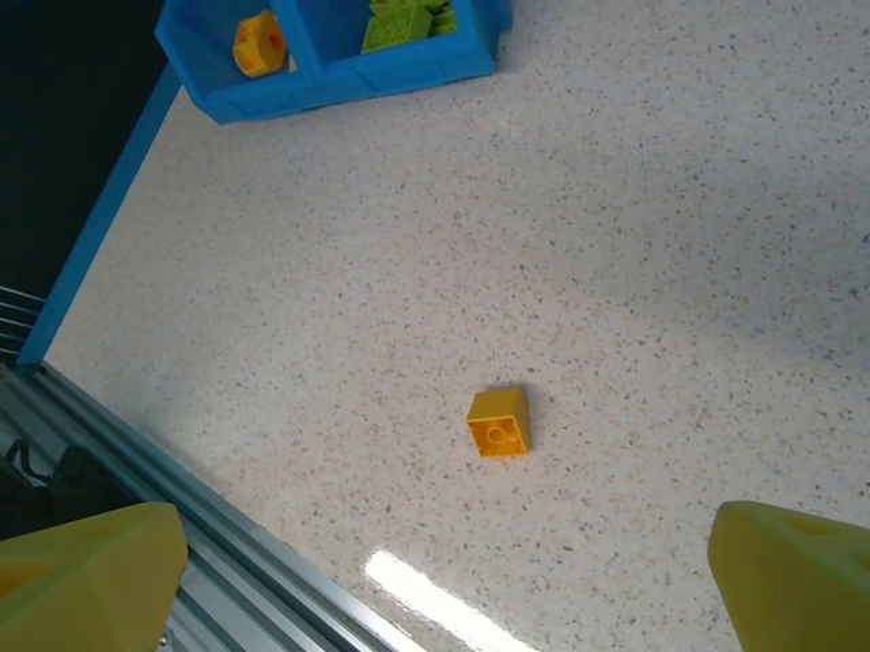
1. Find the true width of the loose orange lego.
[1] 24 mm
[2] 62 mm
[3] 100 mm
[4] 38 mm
[4]
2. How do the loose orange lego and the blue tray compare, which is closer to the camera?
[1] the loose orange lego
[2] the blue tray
[1]
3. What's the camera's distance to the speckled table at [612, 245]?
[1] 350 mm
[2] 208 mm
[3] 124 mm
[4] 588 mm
[1]
